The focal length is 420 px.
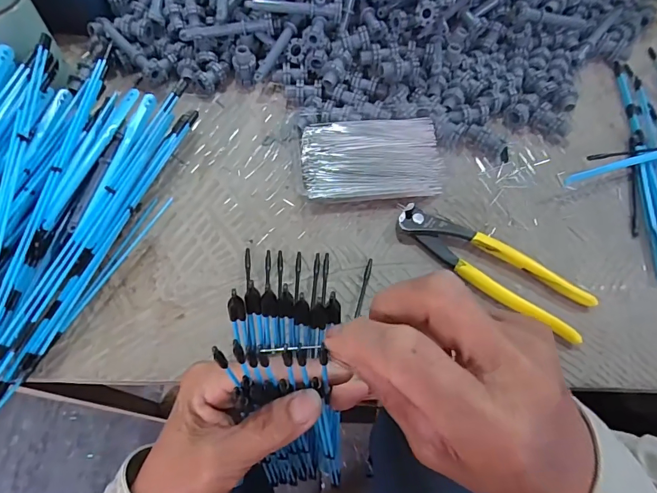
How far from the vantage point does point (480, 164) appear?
16.04 inches

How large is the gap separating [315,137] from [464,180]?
145 mm

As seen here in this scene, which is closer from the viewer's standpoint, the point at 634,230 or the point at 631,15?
the point at 634,230

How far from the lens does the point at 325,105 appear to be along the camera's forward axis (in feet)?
1.345

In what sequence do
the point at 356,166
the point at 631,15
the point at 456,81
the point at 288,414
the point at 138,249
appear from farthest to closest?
the point at 631,15, the point at 456,81, the point at 356,166, the point at 138,249, the point at 288,414

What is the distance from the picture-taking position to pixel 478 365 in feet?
0.487

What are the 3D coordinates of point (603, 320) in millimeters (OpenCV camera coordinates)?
(222, 59, 342)

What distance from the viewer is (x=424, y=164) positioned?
392 mm

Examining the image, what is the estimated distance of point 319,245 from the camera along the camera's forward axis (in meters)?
0.362

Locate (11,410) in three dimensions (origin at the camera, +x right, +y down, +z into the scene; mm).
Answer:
(-758, 391, 977)

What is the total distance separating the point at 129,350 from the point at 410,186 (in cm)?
27.4

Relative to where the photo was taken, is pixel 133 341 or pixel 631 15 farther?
pixel 631 15

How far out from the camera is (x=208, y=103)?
0.433 meters

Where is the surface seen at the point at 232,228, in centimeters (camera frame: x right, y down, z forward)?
(-8.6, -1.6, 36.8)

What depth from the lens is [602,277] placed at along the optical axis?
36.0 centimetres

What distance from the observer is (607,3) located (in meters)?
0.484

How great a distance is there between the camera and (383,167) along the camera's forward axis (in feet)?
1.285

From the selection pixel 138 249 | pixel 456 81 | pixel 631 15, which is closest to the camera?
pixel 138 249

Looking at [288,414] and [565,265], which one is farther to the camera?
[565,265]

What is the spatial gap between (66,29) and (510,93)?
0.475 meters

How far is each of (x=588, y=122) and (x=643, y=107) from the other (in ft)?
0.187

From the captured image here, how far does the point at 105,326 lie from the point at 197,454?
0.173 metres

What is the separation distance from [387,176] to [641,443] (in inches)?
10.30
